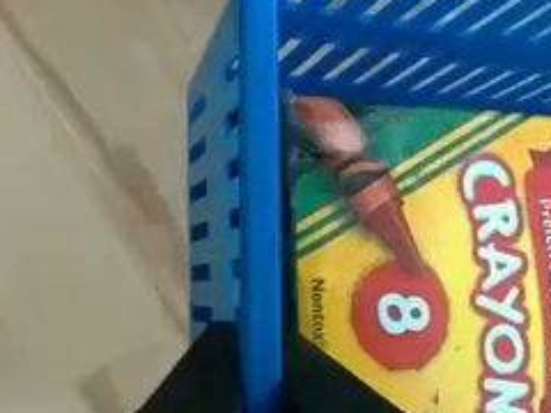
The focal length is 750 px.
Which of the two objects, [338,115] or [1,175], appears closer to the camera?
[338,115]

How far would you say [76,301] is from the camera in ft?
0.89

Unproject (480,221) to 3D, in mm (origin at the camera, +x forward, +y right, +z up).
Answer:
(183, 48, -4)

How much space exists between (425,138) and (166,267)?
13.2 centimetres

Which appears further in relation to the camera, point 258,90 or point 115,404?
point 115,404

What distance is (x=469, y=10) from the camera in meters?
0.14

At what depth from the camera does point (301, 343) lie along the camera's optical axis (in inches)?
3.82

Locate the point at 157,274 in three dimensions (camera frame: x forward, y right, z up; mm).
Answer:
(280, -45, -26)

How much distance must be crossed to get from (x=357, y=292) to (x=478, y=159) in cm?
4.7

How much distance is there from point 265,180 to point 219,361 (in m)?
0.02

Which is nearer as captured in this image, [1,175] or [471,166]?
[471,166]

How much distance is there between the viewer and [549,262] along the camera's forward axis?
190mm

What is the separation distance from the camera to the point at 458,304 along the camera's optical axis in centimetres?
17.6

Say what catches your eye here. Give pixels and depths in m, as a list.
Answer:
- blue basket [540,37]: 0.158 m
- crayon box [506,313]: 0.182 m

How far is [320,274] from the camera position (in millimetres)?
162

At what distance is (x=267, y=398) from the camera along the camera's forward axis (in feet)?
0.29

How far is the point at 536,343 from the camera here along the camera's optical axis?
185 millimetres

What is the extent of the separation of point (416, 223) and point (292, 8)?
0.06m
